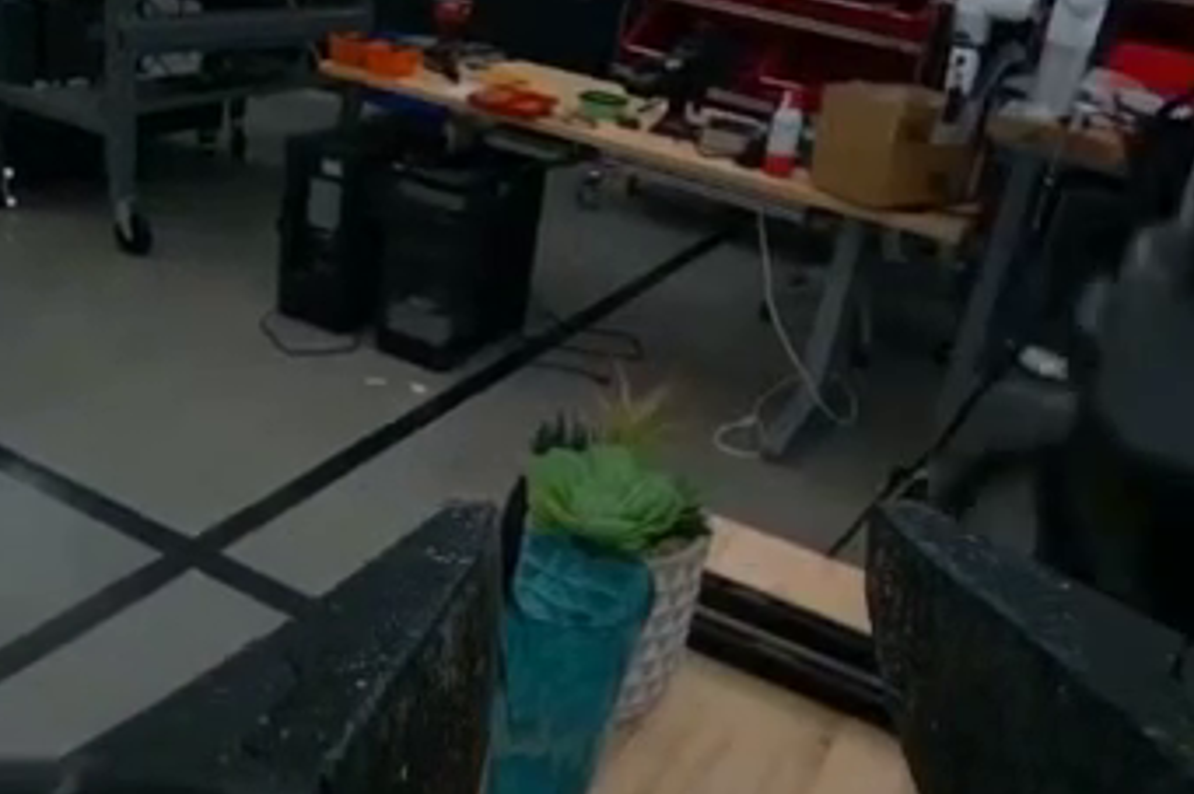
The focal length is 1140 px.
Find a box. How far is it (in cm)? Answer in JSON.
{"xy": [884, 166], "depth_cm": 271.6}
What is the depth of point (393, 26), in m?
3.658
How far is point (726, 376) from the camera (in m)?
3.493
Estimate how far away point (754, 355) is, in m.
3.686
